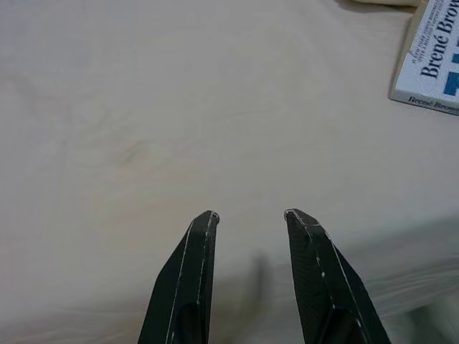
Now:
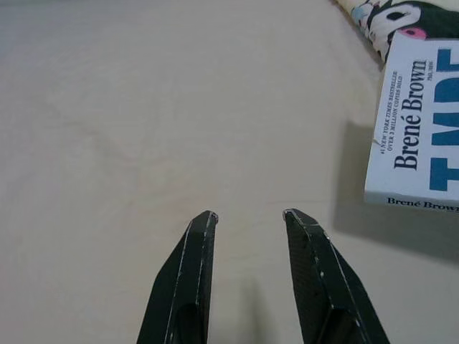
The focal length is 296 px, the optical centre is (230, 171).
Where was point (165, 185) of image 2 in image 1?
[100, 119]
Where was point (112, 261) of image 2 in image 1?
[53, 200]
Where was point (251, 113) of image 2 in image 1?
[185, 37]
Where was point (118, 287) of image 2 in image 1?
[63, 222]
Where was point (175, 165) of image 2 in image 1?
[109, 98]
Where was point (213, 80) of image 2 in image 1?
[141, 9]
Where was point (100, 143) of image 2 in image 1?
[21, 89]
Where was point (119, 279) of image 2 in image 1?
[63, 215]
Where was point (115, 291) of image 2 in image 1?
[59, 226]
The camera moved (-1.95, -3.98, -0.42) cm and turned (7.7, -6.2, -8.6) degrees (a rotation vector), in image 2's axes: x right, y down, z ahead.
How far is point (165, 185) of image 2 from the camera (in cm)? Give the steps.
In image 1: (100, 119)
Lens distortion: small
Without the rotation = (100, 119) rotated by (-7.7, 6.2, 8.6) degrees = (144, 145)
Shift in y = 145 − 185 = -40 px
Pixels from centre = 145 − 171 = -26 px
Depth = (focal length × move down − pixels from centre × move ahead) ÷ shift = (296 × (-3.98) − (-26) × (-0.42)) ÷ (-40) = (-1178.08 − 10.92) ÷ (-40) = -1189 ÷ (-40) = 29.7 cm
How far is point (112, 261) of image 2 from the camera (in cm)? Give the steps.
In image 1: (53, 200)
Lens distortion: small
Without the rotation = (53, 200) rotated by (-7.7, 6.2, 8.6) degrees = (86, 214)
Shift in y = 214 − 261 = -47 px
Pixels from centre = 214 − 171 = 43 px
Depth = (focal length × move down − pixels from centre × move ahead) ÷ shift = (296 × (-3.98) − 43 × (-0.42)) ÷ (-47) = (-1178.08 − (-18.06)) ÷ (-47) = -1160.02 ÷ (-47) = 24.7 cm
